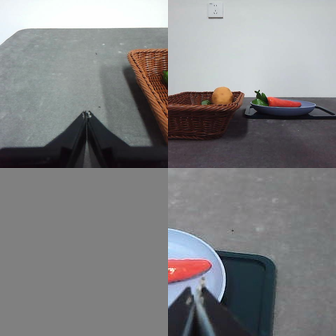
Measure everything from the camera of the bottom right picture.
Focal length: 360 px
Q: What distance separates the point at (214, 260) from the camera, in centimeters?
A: Depth: 45 cm.
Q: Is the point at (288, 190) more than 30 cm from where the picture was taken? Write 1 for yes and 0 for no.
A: 1
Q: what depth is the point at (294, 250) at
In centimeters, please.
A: 52 cm.
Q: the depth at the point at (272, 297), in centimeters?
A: Close to 44 cm.
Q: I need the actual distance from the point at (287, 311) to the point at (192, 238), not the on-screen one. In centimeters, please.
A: Somewhere around 15 cm.
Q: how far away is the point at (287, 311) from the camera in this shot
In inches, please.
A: Looks like 17 in.
